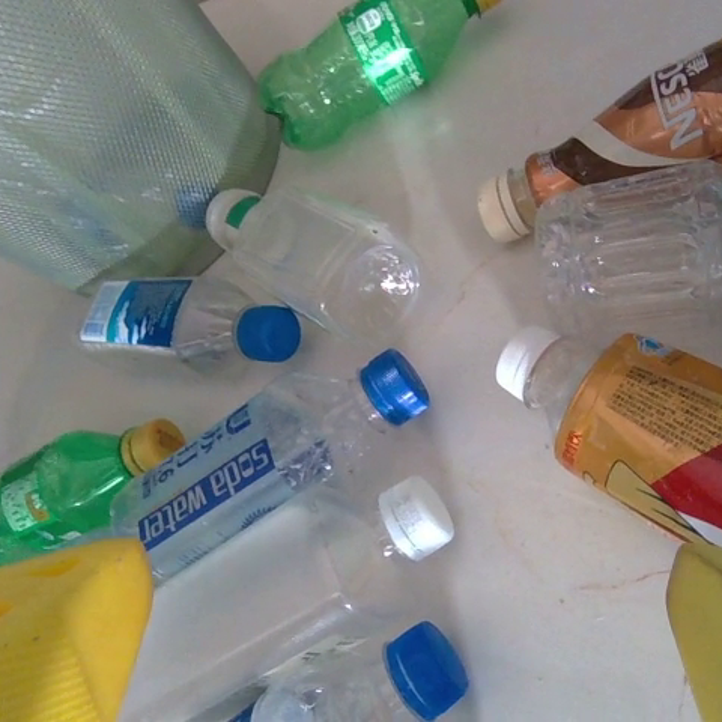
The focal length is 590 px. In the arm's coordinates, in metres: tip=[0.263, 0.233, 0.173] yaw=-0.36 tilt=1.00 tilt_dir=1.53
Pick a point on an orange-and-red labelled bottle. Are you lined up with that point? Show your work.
Orange-and-red labelled bottle: at (706, 452)
Spot straight below the gripper: (593, 619)
Error right in the picture ~ 0.049 m
Error up in the picture ~ 0.042 m
Picture right, in the arm's axes = (cos(yaw), sin(yaw)) = (cos(-0.36), sin(-0.36)) = (0.936, -0.352)
Picture up, in the arm's axes = (-sin(yaw), cos(yaw)) = (0.352, 0.936)
Move = error right * picture right + error up * picture up = 0.049 * (0.936, -0.352) + 0.042 * (0.352, 0.936) = (0.061, 0.022) m
New position = tip + move = (0.263, 0.233) + (0.061, 0.022) = (0.324, 0.255) m
Length of the move = sqrt(0.061**2 + 0.022**2) = 0.065 m
Lined up (within 0.02 m)? 0.065 >= 0.02, so no
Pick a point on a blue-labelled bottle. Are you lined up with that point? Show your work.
Blue-labelled bottle: at (706, 226)
Spot straight below the gripper: (593, 619)
Error right in the picture ~ 0.064 m
Error up in the picture ~ 0.119 m
Picture right, in the arm's axes = (cos(yaw), sin(yaw)) = (cos(-0.36), sin(-0.36)) = (0.936, -0.352)
Picture up, in the arm's axes = (-sin(yaw), cos(yaw)) = (0.352, 0.936)
Move = error right * picture right + error up * picture up = 0.064 * (0.936, -0.352) + 0.119 * (0.352, 0.936) = (0.102, 0.089) m
New position = tip + move = (0.263, 0.233) + (0.102, 0.089) = (0.365, 0.322) m
Length of the move = sqrt(0.102**2 + 0.089**2) = 0.135 m
Lined up (within 0.02 m)? 0.135 >= 0.02, so no
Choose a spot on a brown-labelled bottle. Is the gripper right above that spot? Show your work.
Brown-labelled bottle: at (721, 83)
Spot straight below the gripper: (593, 619)
Error right in the picture ~ 0.082 m
Error up in the picture ~ 0.180 m
Picture right, in the arm's axes = (cos(yaw), sin(yaw)) = (cos(-0.36), sin(-0.36)) = (0.936, -0.352)
Picture up, in the arm's axes = (-sin(yaw), cos(yaw)) = (0.352, 0.936)
Move = error right * picture right + error up * picture up = 0.082 * (0.936, -0.352) + 0.180 * (0.352, 0.936) = (0.140, 0.140) m
New position = tip + move = (0.263, 0.233) + (0.140, 0.140) = (0.403, 0.373) m
Length of the move = sqrt(0.140**2 + 0.140**2) = 0.198 m
Lined up (within 0.02 m)? 0.198 >= 0.02, so no
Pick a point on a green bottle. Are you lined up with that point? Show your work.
Green bottle: at (375, 53)
Spot straight below the gripper: (593, 619)
Error right in the picture ~ -0.076 m
Error up in the picture ~ 0.303 m
Picture right, in the arm's axes = (cos(yaw), sin(yaw)) = (cos(-0.36), sin(-0.36)) = (0.936, -0.352)
Picture up, in the arm's axes = (-sin(yaw), cos(yaw)) = (0.352, 0.936)
Move = error right * picture right + error up * picture up = -0.076 * (0.936, -0.352) + 0.303 * (0.352, 0.936) = (0.036, 0.310) m
New position = tip + move = (0.263, 0.233) + (0.036, 0.310) = (0.299, 0.543) m
Length of the move = sqrt(0.036**2 + 0.310**2) = 0.312 m
Lined up (within 0.02 m)? 0.312 >= 0.02, so no
